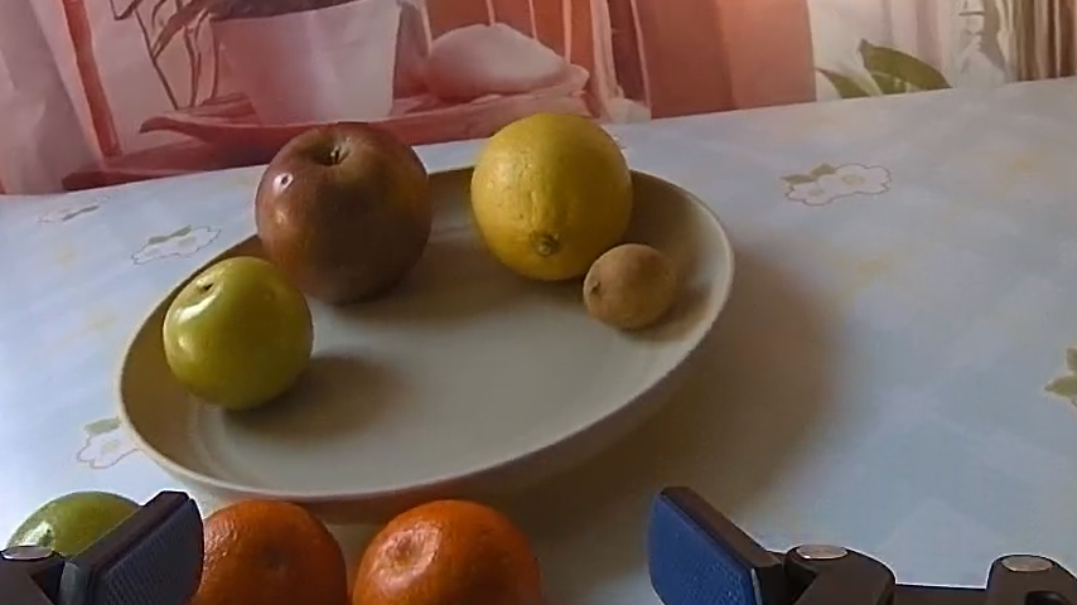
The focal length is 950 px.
If I want to set a napkin beside the green apple seen at x=237, y=333 on the side away from the small brown fruit seen at x=631, y=286, which side of the green apple seen at x=237, y=333 is that in the image, right or left?
left
Which direction, right or left, must x grow across the image so that the green apple seen at x=237, y=333 gets a larger x than the lemon?
left
If the small brown fruit seen at x=631, y=286 is going to bump into the red apple seen at x=344, y=211 by moving sideways, it has to move which way in the picture, left or right?
left
Which way should a wrist camera swing, left or right, to re-center its view from the lemon to the red apple seen at x=344, y=211?
left
